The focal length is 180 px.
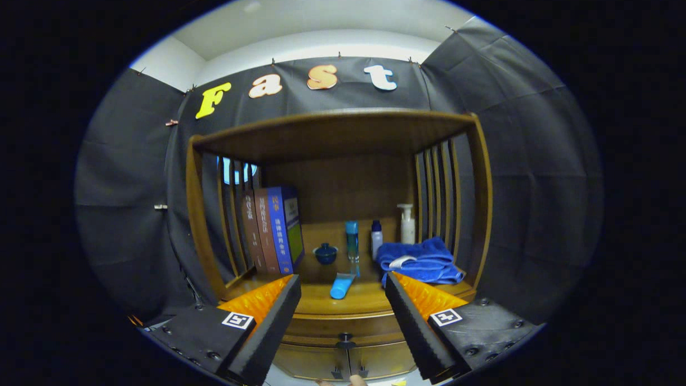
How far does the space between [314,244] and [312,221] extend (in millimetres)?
97

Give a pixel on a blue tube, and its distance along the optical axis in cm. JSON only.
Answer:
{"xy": [341, 286], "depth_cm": 34.4}

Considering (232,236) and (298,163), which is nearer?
(232,236)

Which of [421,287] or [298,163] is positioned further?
[298,163]

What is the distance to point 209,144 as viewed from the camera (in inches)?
11.18

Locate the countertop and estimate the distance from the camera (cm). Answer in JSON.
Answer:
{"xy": [365, 303], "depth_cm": 29.0}

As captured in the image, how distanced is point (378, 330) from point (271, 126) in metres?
0.459

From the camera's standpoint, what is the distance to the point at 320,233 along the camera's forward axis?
0.626 metres

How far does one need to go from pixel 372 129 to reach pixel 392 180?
1.028 ft

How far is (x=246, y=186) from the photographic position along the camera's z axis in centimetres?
49.2

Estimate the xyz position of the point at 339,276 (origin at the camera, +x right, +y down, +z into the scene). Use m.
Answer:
(-0.008, 0.239, 0.413)

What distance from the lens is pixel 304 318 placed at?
0.243m

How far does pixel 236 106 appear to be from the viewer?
0.901 metres

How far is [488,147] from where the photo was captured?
67.1 cm

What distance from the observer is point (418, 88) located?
2.958ft

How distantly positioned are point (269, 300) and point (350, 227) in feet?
1.418

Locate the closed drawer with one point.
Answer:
[346, 358]

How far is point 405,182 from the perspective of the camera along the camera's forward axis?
2.002ft

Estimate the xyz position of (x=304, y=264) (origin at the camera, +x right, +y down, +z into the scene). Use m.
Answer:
(-0.118, 0.251, 0.511)

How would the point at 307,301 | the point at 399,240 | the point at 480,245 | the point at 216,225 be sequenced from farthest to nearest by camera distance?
the point at 216,225
the point at 399,240
the point at 307,301
the point at 480,245
